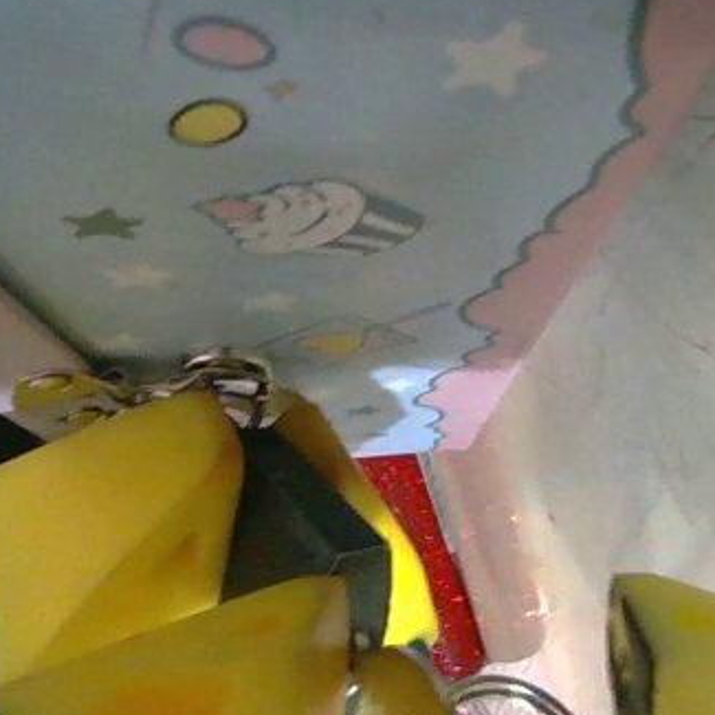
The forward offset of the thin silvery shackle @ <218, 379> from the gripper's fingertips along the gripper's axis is 34 millimetres.
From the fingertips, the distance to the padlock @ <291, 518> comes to 23 millimetres.
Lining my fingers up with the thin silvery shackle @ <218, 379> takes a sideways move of 35 millimetres to the left.
